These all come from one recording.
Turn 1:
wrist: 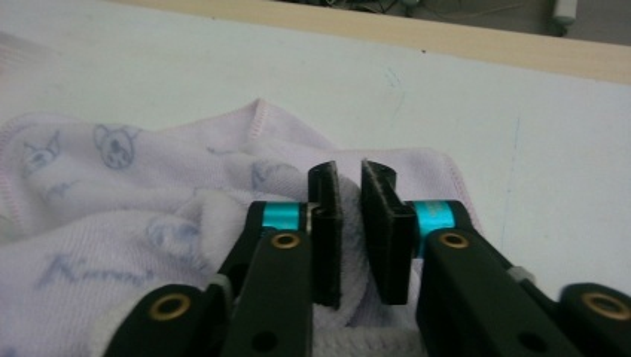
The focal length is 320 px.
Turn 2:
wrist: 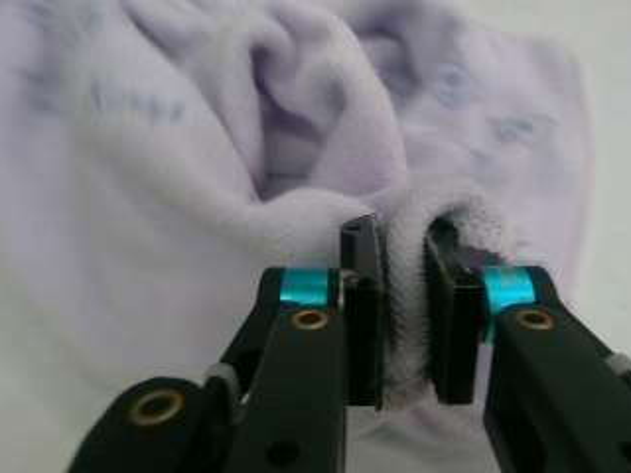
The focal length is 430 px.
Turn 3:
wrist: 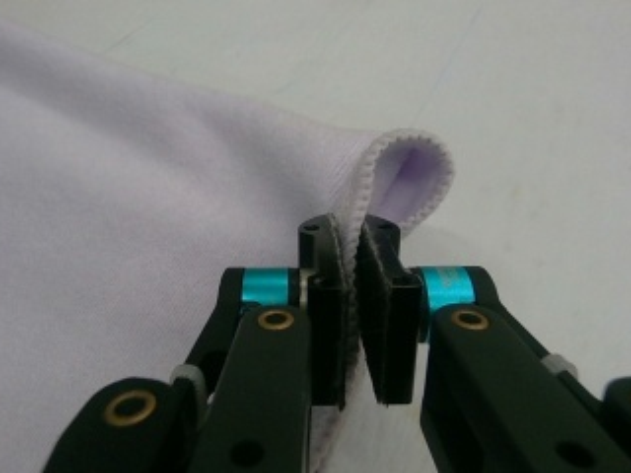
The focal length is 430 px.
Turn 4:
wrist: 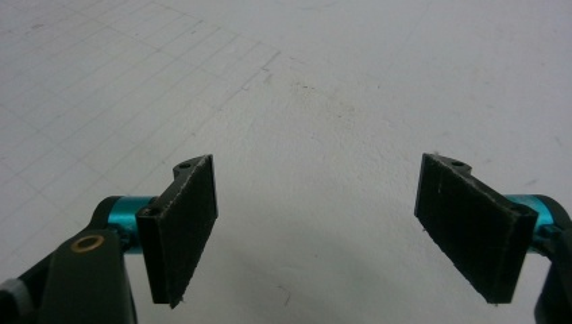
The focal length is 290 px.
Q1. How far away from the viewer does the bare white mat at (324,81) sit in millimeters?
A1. About 200 millimeters

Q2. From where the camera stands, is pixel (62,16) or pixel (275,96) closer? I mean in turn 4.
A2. Pixel (275,96)

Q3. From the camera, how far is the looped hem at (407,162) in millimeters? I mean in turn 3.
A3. About 136 millimeters

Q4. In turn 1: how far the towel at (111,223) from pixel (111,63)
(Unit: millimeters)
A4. About 224 millimeters

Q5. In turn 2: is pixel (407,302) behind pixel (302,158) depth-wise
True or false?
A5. False

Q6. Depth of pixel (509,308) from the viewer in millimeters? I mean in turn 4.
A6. About 121 millimeters

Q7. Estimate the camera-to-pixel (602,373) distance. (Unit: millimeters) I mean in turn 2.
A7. About 54 millimeters

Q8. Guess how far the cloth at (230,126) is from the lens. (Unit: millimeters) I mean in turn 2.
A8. About 151 millimeters

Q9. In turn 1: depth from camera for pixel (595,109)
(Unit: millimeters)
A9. About 194 millimeters

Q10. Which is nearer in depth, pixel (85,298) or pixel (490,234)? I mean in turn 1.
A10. Pixel (85,298)

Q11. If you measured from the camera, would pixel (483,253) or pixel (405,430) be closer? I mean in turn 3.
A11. Pixel (405,430)

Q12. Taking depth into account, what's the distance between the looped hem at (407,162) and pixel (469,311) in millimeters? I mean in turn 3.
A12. About 73 millimeters

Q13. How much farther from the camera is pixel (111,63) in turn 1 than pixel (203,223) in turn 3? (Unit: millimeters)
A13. 108 millimeters

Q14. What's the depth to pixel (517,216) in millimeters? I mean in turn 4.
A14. About 63 millimeters

